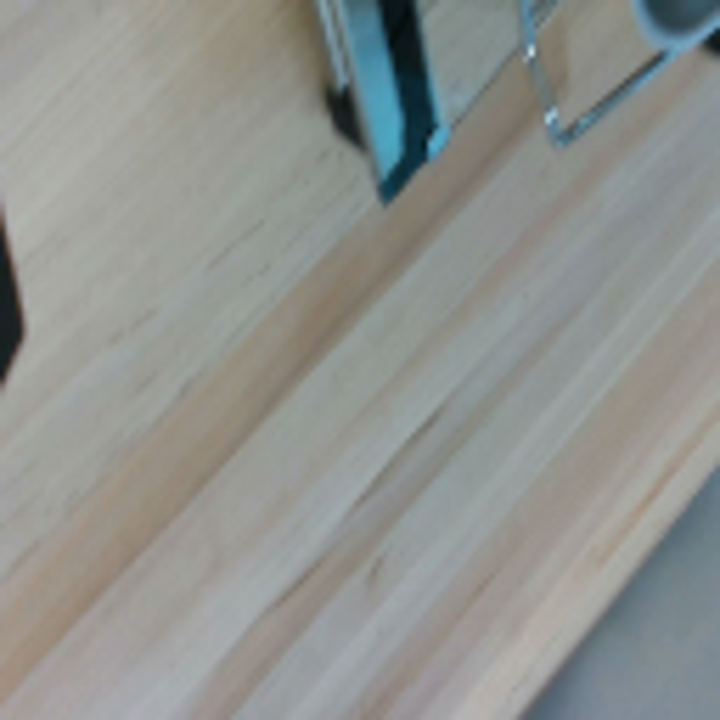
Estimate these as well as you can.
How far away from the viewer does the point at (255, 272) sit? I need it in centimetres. Close to 28.4 cm.
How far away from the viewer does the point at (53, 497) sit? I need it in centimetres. Close to 27.0 cm.
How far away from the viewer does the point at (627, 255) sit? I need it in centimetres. Close to 42.6 cm.
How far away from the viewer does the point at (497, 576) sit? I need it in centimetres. Close to 48.6 cm.
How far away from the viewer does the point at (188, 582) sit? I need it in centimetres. Close to 32.4 cm.
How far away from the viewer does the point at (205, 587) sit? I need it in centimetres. Close to 33.2 cm.
